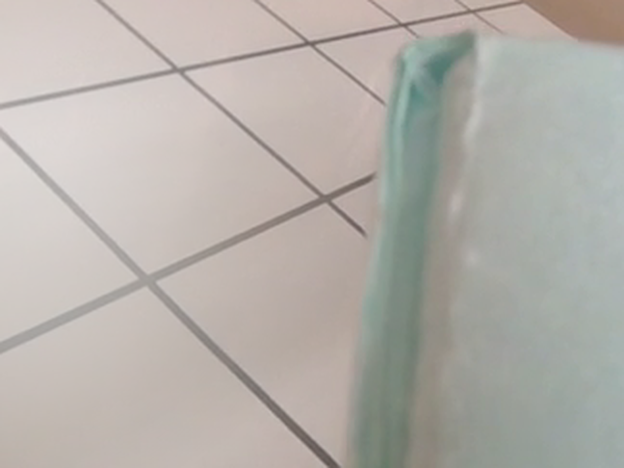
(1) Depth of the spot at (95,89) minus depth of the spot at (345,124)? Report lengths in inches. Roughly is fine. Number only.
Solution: -2
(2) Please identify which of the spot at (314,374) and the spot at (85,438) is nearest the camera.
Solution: spot at (85,438)
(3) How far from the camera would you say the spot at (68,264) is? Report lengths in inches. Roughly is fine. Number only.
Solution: 10
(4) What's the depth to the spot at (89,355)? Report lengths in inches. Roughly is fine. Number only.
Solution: 9
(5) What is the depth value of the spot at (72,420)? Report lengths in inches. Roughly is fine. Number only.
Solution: 9
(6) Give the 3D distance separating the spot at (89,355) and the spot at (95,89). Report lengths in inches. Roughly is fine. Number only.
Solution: 6
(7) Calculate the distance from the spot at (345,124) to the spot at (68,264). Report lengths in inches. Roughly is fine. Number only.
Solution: 7
